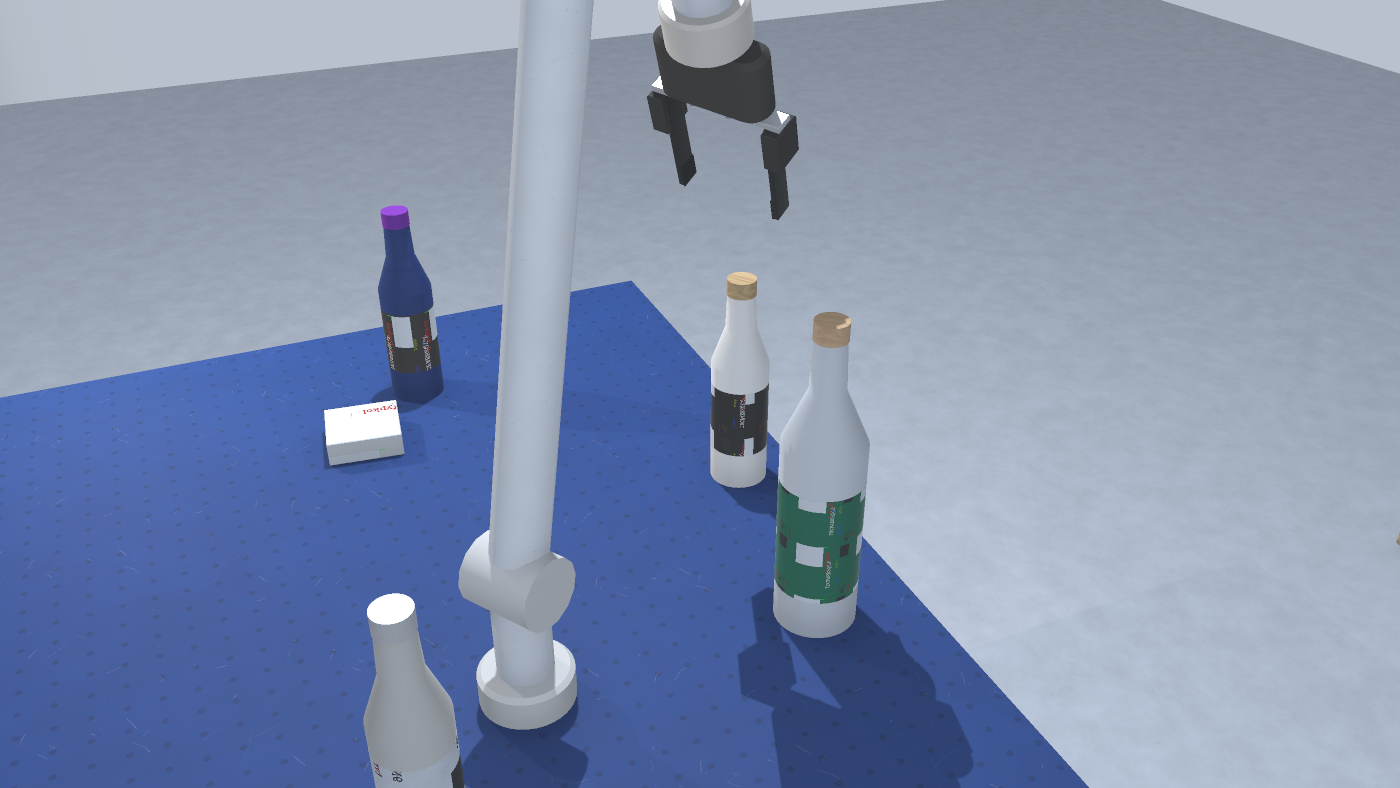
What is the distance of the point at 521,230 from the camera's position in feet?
2.775

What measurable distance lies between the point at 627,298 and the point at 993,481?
1.249 meters

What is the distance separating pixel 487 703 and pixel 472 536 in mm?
258

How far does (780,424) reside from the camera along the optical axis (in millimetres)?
2839

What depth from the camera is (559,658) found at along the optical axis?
1.022m

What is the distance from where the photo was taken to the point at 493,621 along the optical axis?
0.972m

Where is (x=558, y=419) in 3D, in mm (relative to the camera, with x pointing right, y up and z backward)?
(-106, -19, -912)

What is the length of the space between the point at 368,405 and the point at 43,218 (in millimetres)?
3096

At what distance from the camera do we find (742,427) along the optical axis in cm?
125.7

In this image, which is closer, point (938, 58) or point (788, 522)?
point (788, 522)

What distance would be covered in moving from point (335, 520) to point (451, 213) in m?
2.812

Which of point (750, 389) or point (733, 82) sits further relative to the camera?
point (750, 389)

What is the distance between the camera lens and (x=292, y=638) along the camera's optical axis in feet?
3.591

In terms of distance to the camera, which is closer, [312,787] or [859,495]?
[312,787]

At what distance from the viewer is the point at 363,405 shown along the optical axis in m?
1.388

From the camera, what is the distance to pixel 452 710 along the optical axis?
83.0 cm

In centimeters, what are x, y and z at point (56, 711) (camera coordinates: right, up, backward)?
(-53.7, -26.5, -101.8)
